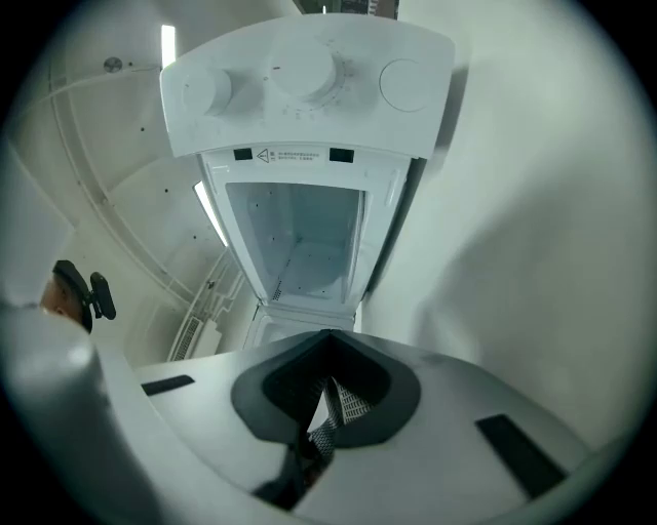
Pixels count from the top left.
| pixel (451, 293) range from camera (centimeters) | 9.4 |
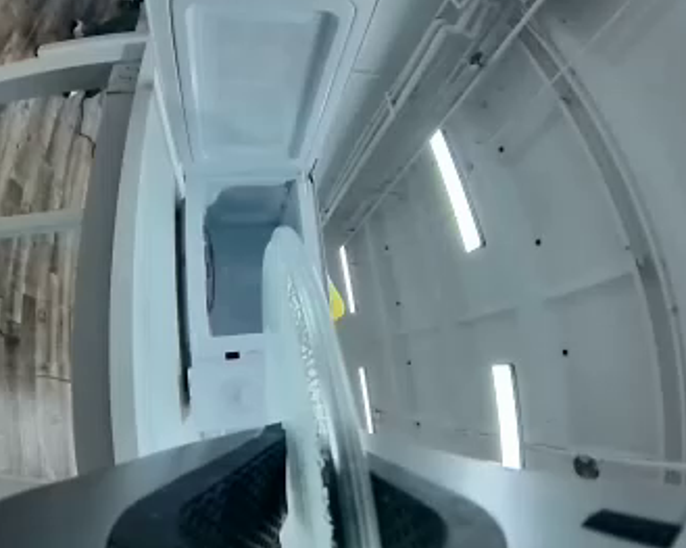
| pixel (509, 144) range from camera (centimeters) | 277.4 |
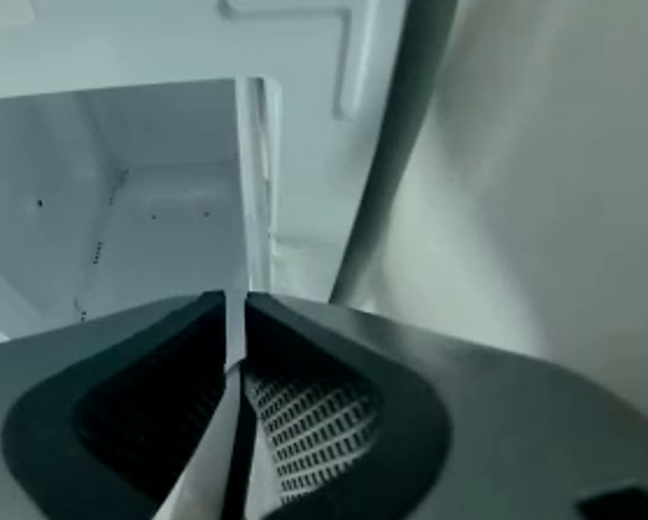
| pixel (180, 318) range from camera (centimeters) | 9.6 |
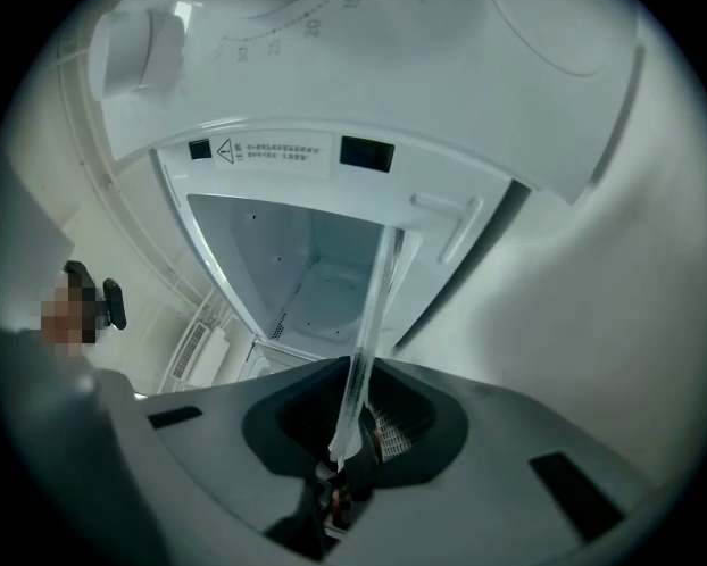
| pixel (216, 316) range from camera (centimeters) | 228.2 |
